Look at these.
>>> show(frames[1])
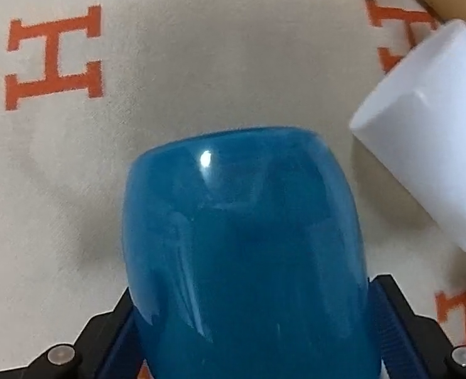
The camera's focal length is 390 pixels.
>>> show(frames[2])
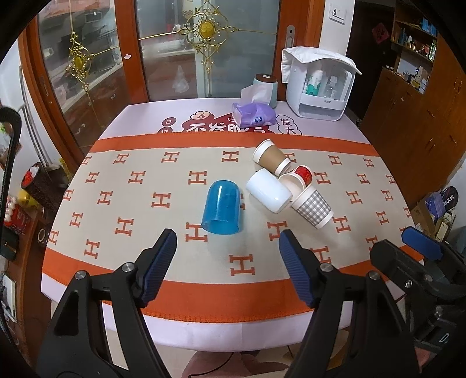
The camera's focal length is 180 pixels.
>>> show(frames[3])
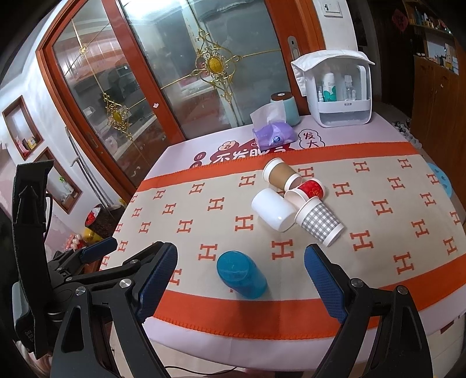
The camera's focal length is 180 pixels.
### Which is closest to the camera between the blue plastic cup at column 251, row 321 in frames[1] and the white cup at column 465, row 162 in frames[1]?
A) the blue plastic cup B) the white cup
A)

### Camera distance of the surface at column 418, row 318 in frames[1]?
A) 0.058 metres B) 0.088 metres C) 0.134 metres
B)

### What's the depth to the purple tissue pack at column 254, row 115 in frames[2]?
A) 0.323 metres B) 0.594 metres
B)

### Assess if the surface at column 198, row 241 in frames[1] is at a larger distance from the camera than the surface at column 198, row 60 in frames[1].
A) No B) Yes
A)

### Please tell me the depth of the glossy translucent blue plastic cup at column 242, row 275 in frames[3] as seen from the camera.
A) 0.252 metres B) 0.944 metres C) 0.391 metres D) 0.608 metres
A)

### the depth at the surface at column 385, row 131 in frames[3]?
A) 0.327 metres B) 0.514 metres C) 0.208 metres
B)

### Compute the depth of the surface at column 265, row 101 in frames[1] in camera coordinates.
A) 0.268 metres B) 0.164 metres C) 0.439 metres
B)

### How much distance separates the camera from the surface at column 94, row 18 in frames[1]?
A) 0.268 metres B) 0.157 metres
B)

